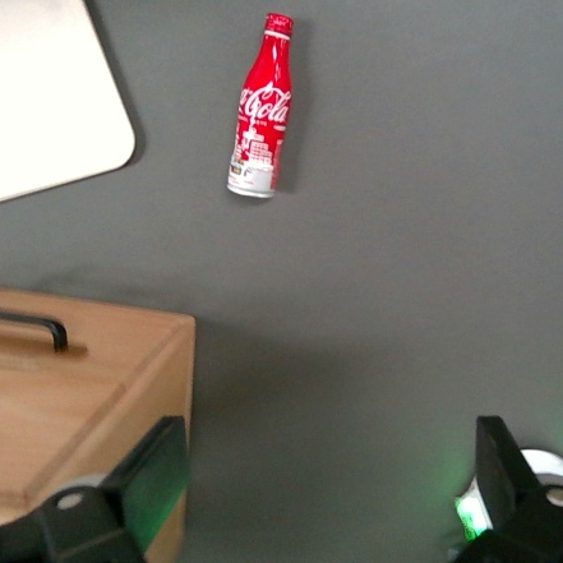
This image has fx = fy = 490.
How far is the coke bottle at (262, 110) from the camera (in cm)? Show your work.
Real span ≈ 18.5 cm
Edges: (249, 195), (279, 14)
Span in the image = √((279 - 249)² + (195 - 14)²) = 183 px
Depth = focal length × real span / span in the image = 490 × 18.5 / 183 = 49.5 cm
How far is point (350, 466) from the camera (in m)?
0.69
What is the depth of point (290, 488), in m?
0.70
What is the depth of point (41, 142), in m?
0.55
